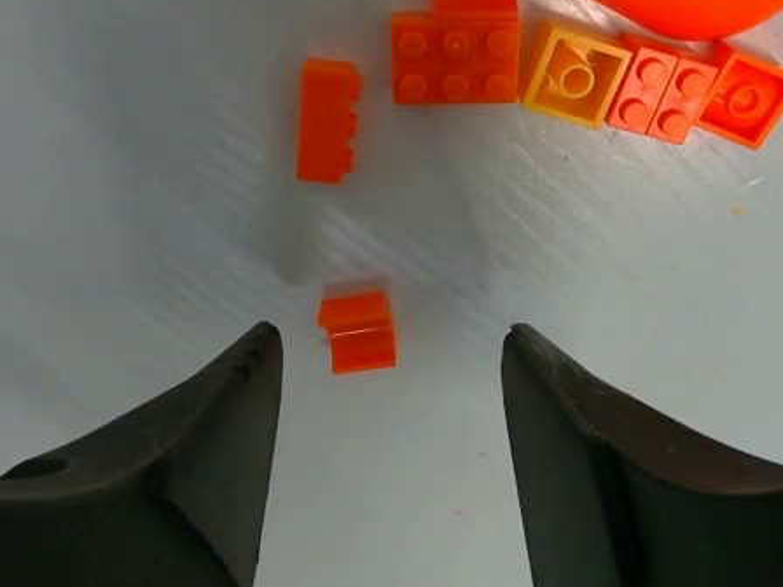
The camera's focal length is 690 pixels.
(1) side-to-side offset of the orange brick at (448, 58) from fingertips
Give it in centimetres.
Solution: The lateral shift required before the jaws line up with the orange brick at (448, 58) is 1.1 centimetres to the right.
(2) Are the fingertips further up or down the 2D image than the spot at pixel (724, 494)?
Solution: The fingertips are further up in the 2D image.
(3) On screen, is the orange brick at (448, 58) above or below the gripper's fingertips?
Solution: In the picture, the orange brick at (448, 58) is above the gripper's fingertips.
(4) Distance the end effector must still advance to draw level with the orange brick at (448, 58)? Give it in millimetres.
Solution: To be level with the orange brick at (448, 58), the gripper must still advance 28 millimetres.
